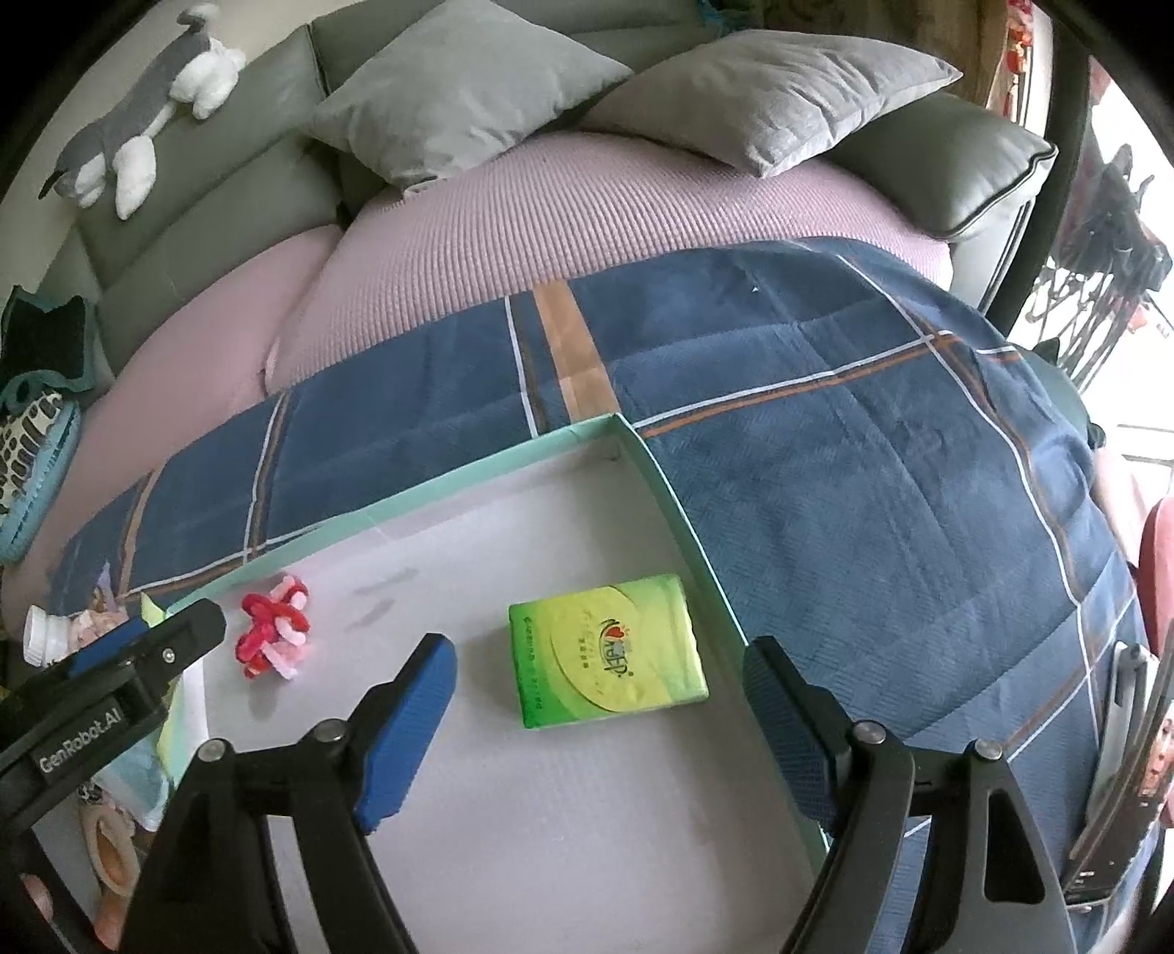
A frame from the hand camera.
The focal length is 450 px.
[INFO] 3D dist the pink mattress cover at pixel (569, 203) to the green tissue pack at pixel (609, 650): 16.0 inches
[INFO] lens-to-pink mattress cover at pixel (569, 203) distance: 14.1 inches
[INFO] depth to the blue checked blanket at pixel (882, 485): 7.0 inches
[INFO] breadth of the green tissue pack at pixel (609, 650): 2.5 inches
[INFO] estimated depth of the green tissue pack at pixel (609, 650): 5.9 inches
